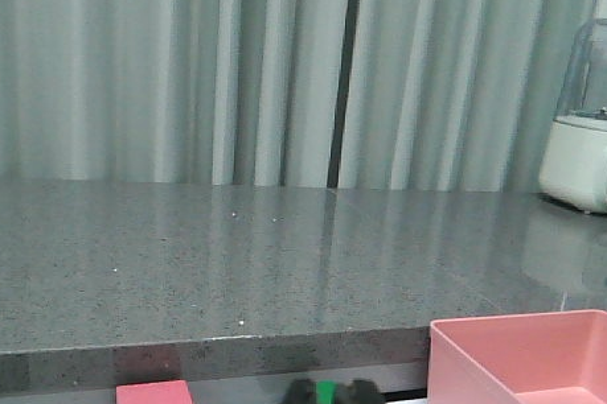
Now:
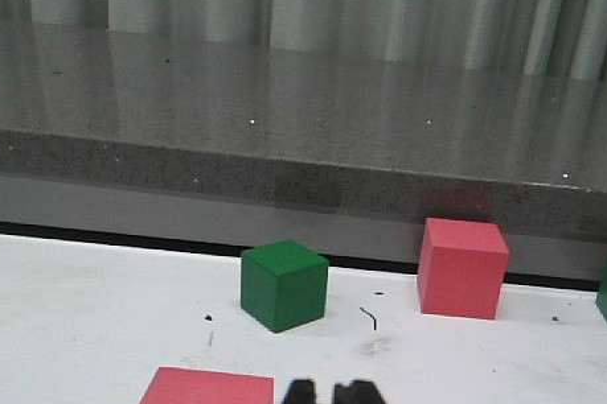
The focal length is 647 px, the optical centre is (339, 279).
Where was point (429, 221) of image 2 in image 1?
[119, 390]
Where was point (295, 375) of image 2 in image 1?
out of view
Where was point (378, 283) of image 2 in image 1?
out of view
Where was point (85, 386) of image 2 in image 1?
out of view
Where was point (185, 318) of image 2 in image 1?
out of view
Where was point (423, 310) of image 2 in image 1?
out of view
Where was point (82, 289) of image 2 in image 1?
out of view
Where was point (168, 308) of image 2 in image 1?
out of view
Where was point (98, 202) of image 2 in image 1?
out of view
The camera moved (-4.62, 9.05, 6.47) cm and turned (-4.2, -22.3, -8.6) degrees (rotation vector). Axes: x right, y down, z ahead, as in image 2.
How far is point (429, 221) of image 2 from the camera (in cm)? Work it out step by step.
Same point in image 1: (119, 390)
Lens distortion: small
Corrected for the turn = (119, 390) rotated by (4.2, 22.3, 8.6) degrees = (369, 323)
Parallax in y = 323 - 221 = 102 px
Pixels from centre = 323 - 279 = 44 px
Depth = (focal length × move down - pixels from centre × move ahead) / parallax = (647 × 9.05 - 44 × 6.47) / 102 = (5855.35 - 284.68) / 102 = 5570.67 / 102 = 54.6 cm
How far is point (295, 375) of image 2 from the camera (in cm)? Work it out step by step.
Same point in image 1: out of view, so can't triangulate
Depth by eye ≈ 43.4 cm
